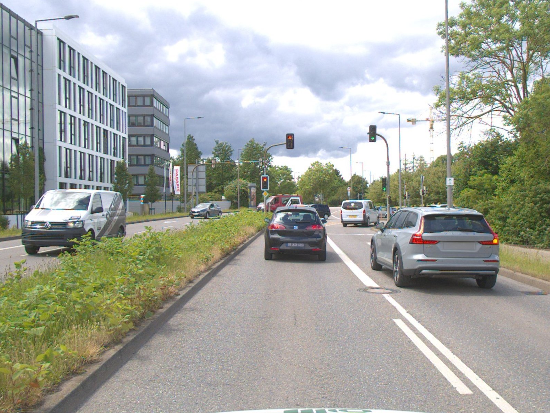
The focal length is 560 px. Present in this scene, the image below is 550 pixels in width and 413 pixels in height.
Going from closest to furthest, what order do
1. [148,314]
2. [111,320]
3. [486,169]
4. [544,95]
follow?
[111,320], [148,314], [544,95], [486,169]

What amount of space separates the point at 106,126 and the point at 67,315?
7070 cm

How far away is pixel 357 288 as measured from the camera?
403 inches

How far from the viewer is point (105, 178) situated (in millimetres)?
71745

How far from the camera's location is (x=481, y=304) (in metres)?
8.49

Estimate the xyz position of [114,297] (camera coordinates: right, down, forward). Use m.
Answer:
(-1.85, 1.00, 6.49)

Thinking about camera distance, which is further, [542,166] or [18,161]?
[18,161]

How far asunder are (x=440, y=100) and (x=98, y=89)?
53.6 m

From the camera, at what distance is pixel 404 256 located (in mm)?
10241

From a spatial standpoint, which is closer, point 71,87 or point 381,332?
point 381,332

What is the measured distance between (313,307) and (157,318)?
8.27 feet

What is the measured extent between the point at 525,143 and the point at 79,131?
49972mm

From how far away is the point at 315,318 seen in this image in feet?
24.8

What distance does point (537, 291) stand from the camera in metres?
10.1

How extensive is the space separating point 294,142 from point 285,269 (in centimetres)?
3091

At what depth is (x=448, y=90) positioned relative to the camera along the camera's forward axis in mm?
26529

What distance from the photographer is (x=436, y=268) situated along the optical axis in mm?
9294

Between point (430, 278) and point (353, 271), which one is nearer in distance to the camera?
point (430, 278)

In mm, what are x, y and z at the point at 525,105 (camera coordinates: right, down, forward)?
(12954, -4988, 28202)

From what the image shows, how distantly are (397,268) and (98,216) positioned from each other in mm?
10650

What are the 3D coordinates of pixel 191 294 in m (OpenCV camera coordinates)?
(-1.34, 1.35, 9.07)

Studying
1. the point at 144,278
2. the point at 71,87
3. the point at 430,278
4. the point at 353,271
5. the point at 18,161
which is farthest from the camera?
the point at 71,87

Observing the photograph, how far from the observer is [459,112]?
2952 cm
